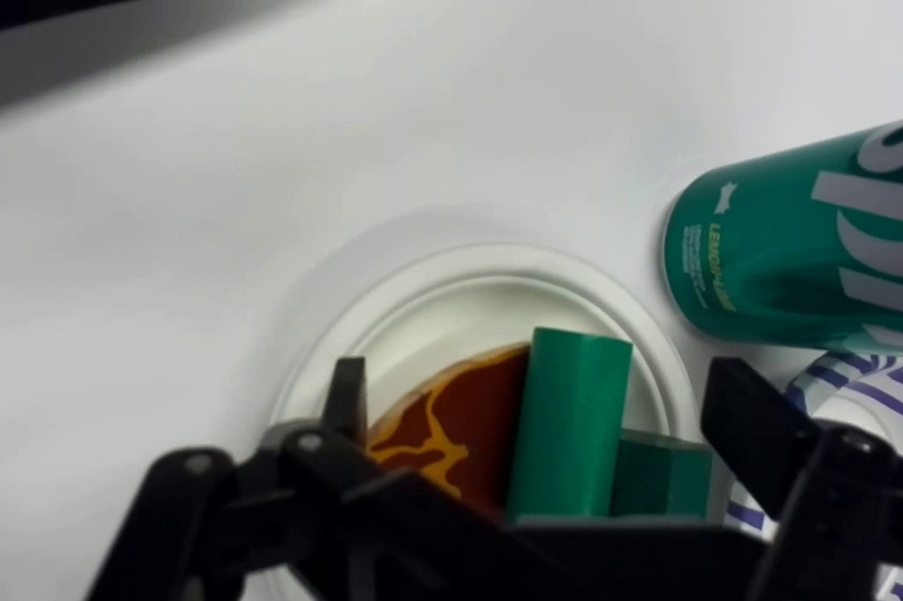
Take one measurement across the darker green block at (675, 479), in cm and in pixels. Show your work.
True size ≈ 3.0 cm
Opposite edges: (615, 472), (711, 484)
Size in pixels = √((711 − 615)² + (484 − 472)²) = 97 px
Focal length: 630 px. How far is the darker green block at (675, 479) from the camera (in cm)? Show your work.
Depth = focal length × true size / size in pixels = 630 × 3.0 / 97 = 19.5 cm
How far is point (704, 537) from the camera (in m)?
0.094
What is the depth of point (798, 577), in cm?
7.5
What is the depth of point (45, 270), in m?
0.171
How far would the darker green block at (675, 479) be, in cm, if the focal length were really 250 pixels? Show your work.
Depth = focal length × true size / size in pixels = 250 × 3.0 / 97 = 7.7 cm
